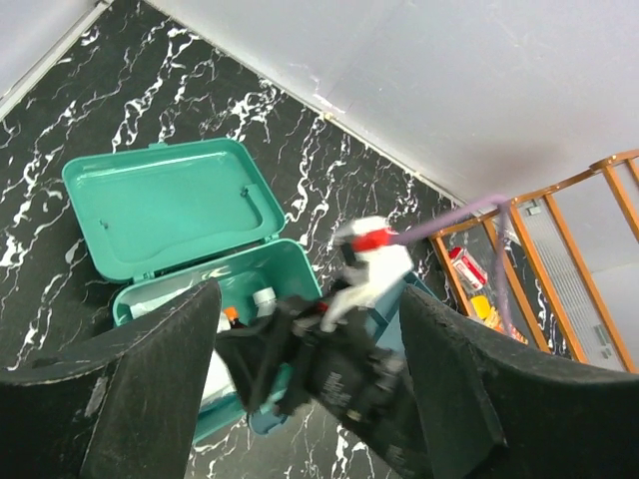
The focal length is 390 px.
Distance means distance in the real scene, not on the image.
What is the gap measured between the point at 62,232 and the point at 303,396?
1.213 feet

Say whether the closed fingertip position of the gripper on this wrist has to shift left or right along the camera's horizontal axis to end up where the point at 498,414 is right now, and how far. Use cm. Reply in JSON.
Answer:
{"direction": "right", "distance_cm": 3.5}

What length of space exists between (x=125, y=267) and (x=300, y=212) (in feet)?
1.014

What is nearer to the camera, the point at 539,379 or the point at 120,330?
the point at 539,379

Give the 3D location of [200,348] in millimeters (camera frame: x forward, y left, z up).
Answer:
(126, 36, -34)

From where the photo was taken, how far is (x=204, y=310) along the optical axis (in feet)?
0.430

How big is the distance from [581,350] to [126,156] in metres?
0.709

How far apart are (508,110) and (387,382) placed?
591 millimetres

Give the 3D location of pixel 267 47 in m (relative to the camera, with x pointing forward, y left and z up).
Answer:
(0.672, 0.078, 0.336)

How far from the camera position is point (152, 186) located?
1.526ft

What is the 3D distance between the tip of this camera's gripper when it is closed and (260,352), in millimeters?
158

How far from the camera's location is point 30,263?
44.1 centimetres

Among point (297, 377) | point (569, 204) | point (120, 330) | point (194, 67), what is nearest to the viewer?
point (120, 330)

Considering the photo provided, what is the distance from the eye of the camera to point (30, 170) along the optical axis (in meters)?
0.471

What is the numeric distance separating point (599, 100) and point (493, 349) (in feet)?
2.318

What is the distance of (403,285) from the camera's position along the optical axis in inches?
26.97

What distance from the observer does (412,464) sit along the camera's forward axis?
22.8 cm

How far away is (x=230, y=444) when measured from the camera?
0.480m

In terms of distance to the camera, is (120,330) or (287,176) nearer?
(120,330)

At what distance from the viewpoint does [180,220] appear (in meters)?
0.454

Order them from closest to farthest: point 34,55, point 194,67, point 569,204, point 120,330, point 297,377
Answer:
point 120,330 → point 297,377 → point 34,55 → point 194,67 → point 569,204

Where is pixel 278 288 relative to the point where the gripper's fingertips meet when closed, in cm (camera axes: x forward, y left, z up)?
(39.0, 4.5, -4.5)

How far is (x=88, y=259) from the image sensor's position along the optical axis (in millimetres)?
470

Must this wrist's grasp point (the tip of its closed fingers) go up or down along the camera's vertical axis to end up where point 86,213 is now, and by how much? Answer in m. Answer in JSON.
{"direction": "up", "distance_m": 0.049}

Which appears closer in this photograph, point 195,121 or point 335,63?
point 195,121

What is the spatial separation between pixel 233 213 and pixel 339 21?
35.9cm

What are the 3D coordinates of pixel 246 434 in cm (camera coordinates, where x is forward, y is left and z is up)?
(49.2, 8.4, -24.3)
